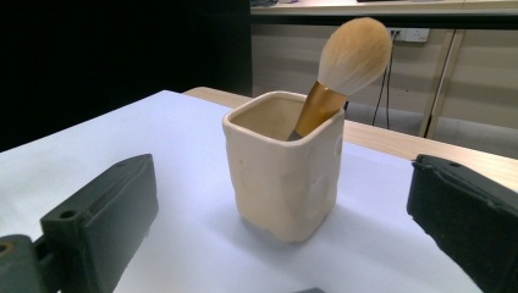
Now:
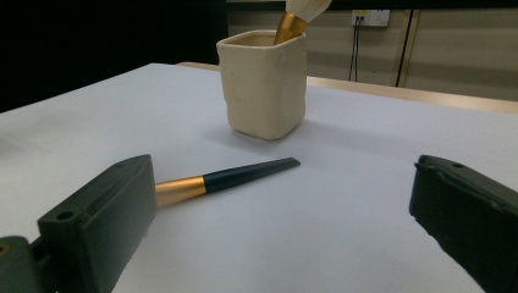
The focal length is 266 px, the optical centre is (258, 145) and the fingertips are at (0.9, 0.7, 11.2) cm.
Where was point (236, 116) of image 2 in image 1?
[245, 206]
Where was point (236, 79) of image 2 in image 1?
[246, 170]
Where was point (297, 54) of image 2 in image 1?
[331, 140]
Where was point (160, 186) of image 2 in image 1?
out of view
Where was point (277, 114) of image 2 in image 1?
[300, 218]
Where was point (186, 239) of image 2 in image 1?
out of view
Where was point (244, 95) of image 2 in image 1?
[256, 190]
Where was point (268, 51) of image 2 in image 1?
[289, 149]
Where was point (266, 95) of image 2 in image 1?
[286, 198]
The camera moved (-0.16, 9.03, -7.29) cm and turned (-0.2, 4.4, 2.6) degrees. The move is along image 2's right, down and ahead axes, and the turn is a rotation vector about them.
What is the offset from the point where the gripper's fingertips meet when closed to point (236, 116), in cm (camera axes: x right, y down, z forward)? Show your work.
Same point in image 1: (245, 206)
Lens distortion: small
Without the rotation = (245, 206) rotated by (0.2, -4.4, -2.6) degrees = (227, 206)
Disparity in y = 206 - 116 = 90 px
Pixels from centre = 206 - 145 = 61 px
Depth = (focal length × move down - pixels from centre × move ahead) / disparity = (266 × 9.03 - 61 × (-7.29)) / 90 = (2401.98 - (-444.69)) / 90 = 2846.67 / 90 = 31.6 cm
Right of the camera = (x - centre x) × depth / focal length = (236 - 258) × 31.6 / 266 = -2.6 cm
Down from the camera = (y - centre y) × depth / focal length = (116 - 145) × 31.6 / 266 = -3.4 cm
Offset = (right, down, depth) - fingertips = (-2.6, -3.4, 31.6) - (0.9, 0.7, 11.2) = (-3.5, -4.1, 20.4) cm
Between the fingers? no
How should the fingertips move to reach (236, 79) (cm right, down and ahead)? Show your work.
Same point in image 1: (246, 170)
Lens distortion: small
Without the rotation = (246, 170) rotated by (0.2, -4.4, -2.6) degrees = (227, 170)
Disparity in y = 170 - 79 = 91 px
Pixels from centre = 170 - 145 = 25 px
Depth = (focal length × move down - pixels from centre × move ahead) / disparity = (266 × 9.03 - 25 × (-7.29)) / 91 = (2401.98 - (-182.25)) / 91 = 2584.23 / 91 = 28.4 cm
Right of the camera = (x - centre x) × depth / focal length = (236 - 258) × 28.4 / 266 = -2.3 cm
Down from the camera = (y - centre y) × depth / focal length = (79 - 145) × 28.4 / 266 = -7.0 cm
Offset = (right, down, depth) - fingertips = (-2.3, -7.0, 28.4) - (0.9, 0.7, 11.2) = (-3.2, -7.7, 17.2) cm
Between the fingers? no
